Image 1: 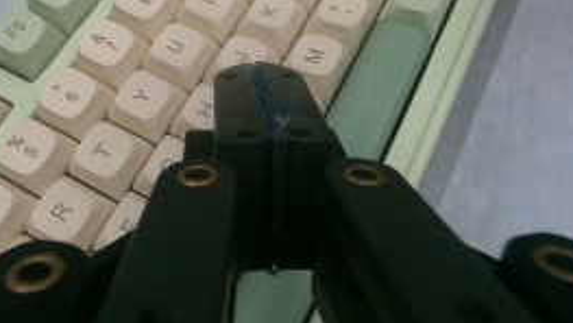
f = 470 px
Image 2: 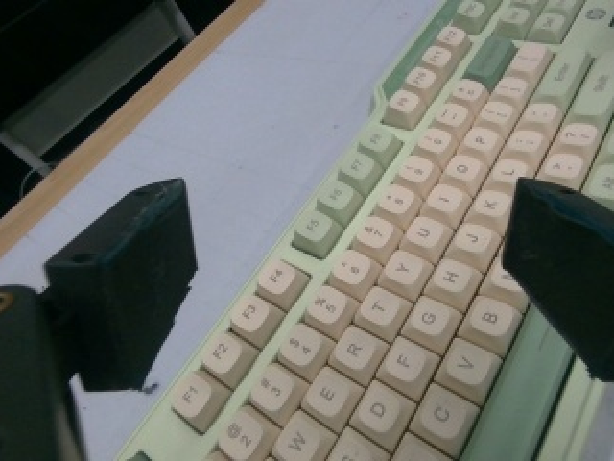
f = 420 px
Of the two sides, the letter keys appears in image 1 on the left.
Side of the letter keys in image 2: right.
